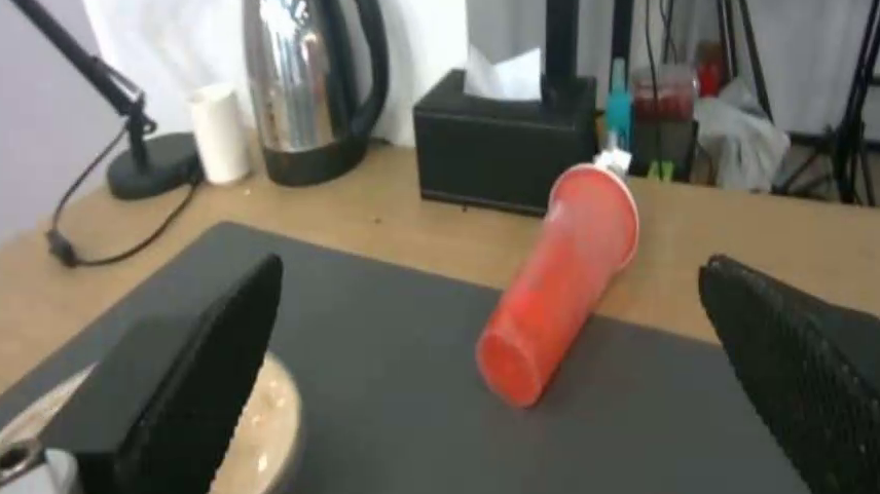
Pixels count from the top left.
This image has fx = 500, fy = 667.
A grasp on the red cup requires a jaw opening of about 68 mm.
Between the shallow beige dish and the red cup, the one more in the foreground is the shallow beige dish.
